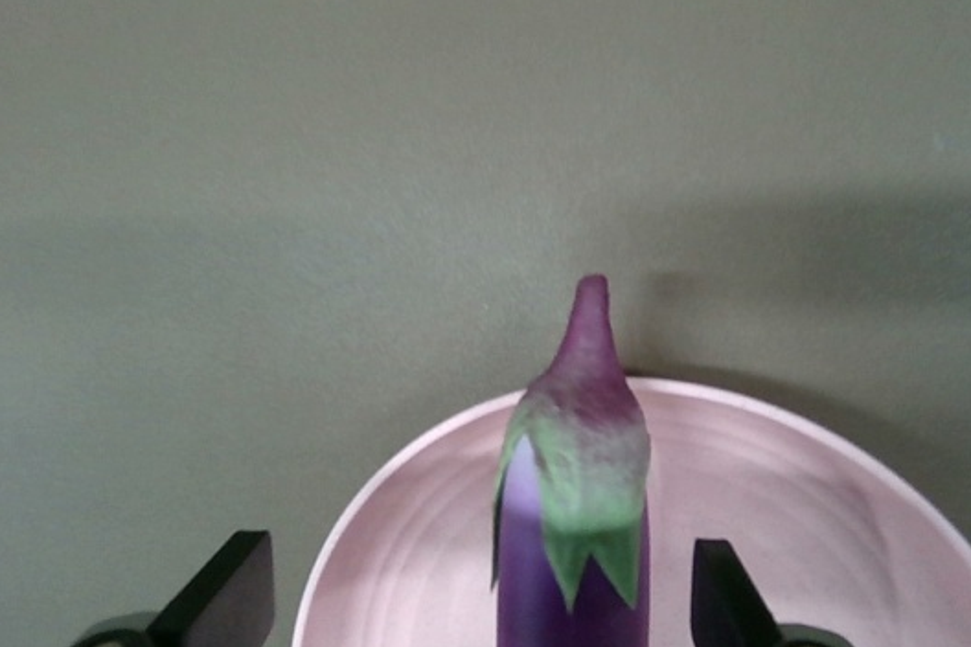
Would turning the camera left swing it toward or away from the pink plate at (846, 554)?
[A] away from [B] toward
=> [A]
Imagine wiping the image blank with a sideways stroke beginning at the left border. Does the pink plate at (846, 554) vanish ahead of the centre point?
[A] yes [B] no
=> [B]
